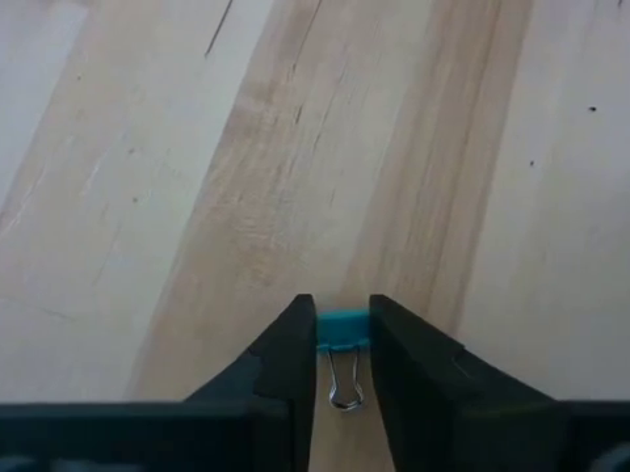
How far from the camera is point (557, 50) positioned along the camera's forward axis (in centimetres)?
12.4

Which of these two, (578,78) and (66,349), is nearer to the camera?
(66,349)

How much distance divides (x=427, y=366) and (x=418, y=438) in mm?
13

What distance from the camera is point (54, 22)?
0.361ft

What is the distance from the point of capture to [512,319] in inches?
4.47

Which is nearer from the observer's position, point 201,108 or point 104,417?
point 104,417

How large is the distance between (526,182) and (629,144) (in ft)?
0.111

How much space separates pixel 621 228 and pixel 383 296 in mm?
72

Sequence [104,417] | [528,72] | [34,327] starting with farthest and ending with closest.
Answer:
[528,72] > [34,327] > [104,417]

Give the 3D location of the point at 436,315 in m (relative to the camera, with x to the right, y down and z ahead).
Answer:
(0.032, 0.021, 0.112)

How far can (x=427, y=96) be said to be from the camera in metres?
0.118

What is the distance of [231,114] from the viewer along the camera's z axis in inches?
4.41

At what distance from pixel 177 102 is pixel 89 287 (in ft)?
0.172

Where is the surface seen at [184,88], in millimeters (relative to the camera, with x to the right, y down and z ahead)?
(-35, -39, 112)

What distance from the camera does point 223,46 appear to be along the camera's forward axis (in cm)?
11.4

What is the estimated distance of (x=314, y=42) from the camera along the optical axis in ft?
0.384

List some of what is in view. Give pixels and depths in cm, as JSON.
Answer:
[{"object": "small blue binder clip", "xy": [339, 325], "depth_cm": 10.4}]

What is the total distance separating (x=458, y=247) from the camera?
0.375 ft
